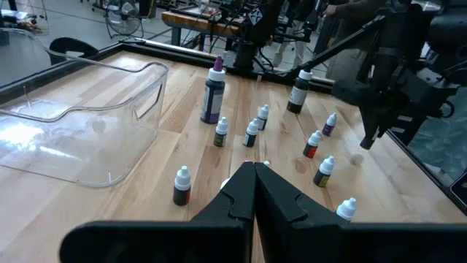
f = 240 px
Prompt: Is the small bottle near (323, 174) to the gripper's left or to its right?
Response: right

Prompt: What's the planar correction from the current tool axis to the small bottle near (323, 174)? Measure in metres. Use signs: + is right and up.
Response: [0.113, -0.111]

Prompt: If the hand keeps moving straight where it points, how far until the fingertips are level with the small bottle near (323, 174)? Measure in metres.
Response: 0.196

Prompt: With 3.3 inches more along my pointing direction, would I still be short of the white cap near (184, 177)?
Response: yes

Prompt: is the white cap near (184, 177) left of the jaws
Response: yes

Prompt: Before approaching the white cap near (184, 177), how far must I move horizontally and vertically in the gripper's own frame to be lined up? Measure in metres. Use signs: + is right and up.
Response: [-0.065, -0.073]

